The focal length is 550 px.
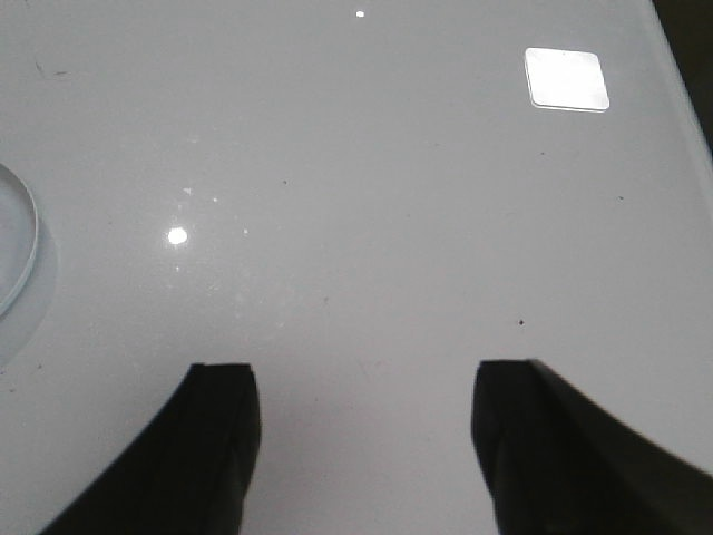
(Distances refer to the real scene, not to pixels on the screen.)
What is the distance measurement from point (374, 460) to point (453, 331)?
111 mm

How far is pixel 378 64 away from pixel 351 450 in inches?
14.42

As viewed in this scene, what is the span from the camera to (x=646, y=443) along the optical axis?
8.3 centimetres

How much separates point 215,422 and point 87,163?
426 millimetres

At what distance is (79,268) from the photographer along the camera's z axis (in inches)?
16.22

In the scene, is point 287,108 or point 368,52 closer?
point 287,108

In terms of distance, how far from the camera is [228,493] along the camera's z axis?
8.9 cm

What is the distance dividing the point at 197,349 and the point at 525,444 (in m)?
0.33

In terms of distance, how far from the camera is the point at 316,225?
0.45m

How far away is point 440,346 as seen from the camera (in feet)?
1.33

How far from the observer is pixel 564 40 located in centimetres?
58.5

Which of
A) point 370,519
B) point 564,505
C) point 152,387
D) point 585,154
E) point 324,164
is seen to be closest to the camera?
point 564,505

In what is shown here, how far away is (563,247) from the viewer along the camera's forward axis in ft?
1.50

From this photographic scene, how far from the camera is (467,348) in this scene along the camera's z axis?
1.335 ft

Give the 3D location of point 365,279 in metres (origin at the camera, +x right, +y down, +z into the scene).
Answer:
(0.010, 0.019, 0.427)

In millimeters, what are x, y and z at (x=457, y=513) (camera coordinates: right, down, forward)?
(67, 165, 353)

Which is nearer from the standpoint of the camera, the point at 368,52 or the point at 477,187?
the point at 477,187

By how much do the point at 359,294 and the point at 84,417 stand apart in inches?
8.04

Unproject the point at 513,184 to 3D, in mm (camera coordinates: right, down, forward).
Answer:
(141, -62, 485)

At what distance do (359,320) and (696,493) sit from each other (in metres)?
0.34

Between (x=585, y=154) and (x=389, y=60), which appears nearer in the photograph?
(x=585, y=154)

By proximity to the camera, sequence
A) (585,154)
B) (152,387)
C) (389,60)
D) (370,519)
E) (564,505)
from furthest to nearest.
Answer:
(389,60)
(585,154)
(152,387)
(370,519)
(564,505)

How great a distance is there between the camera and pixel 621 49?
58.6cm
